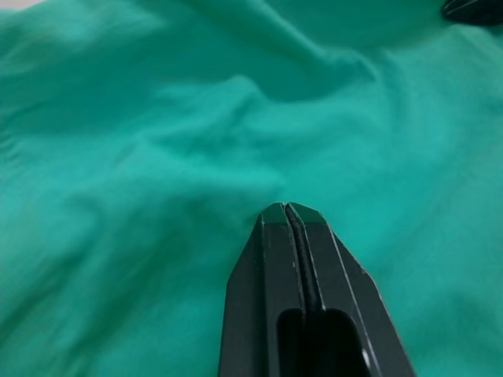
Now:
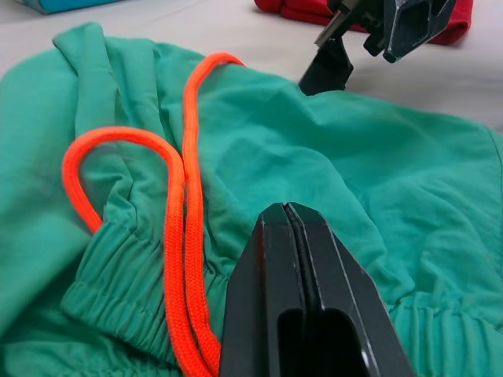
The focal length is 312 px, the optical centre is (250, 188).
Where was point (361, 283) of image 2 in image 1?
on the gripper
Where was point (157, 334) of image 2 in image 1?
out of view
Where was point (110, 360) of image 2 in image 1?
out of view
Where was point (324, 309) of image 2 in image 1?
on the gripper
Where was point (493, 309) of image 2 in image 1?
out of view
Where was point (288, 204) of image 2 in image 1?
on the gripper
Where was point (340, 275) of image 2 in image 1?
on the gripper
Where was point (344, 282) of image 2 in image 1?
on the gripper
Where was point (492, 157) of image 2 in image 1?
out of view
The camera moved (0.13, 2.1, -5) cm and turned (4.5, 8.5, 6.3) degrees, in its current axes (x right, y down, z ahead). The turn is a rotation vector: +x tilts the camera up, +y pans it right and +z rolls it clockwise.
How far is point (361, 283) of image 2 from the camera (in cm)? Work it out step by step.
Match in image 1: it moves with the camera, so can't triangulate
Depth: about 6.3 cm
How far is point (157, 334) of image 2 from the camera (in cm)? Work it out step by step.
Match in image 1: out of view, so can't triangulate
Depth: about 7.6 cm
